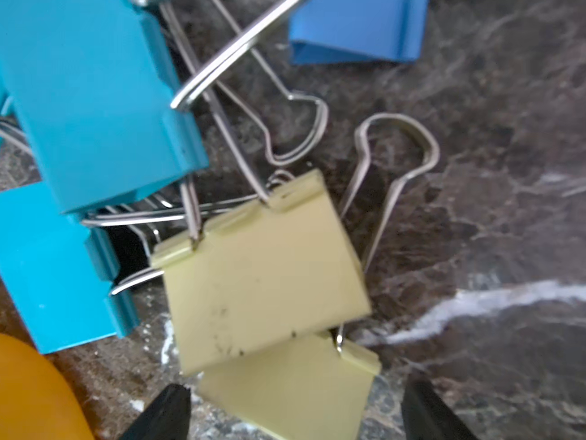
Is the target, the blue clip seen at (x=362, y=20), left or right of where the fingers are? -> right
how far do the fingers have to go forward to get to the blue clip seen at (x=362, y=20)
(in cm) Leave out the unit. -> 1.2
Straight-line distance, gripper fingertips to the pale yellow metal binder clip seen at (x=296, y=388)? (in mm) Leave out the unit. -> 6
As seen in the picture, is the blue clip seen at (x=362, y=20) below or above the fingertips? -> above
